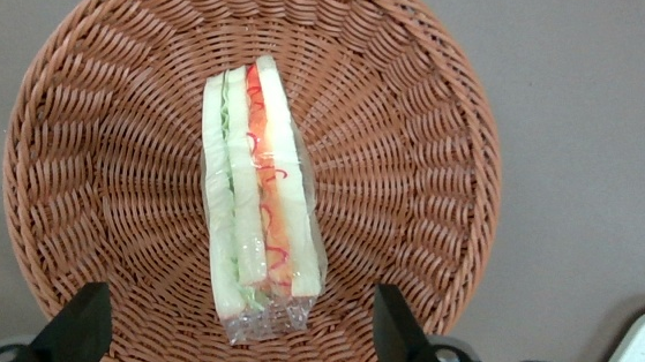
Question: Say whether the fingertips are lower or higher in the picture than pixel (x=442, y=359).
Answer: higher

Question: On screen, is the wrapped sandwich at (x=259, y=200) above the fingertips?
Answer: yes

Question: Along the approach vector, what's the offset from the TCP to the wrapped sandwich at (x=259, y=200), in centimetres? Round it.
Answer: 5

